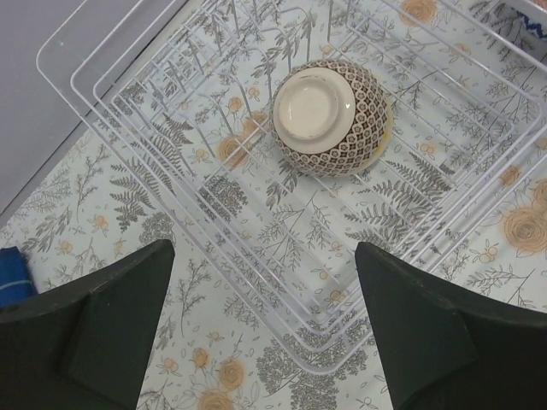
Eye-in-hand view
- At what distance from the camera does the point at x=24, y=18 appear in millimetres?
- It's 341mm away.
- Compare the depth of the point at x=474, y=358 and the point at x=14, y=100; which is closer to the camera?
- The point at x=474, y=358 is nearer.
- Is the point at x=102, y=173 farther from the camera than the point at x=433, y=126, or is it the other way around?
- The point at x=102, y=173 is further.
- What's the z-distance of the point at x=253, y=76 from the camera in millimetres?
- Close to 408mm.
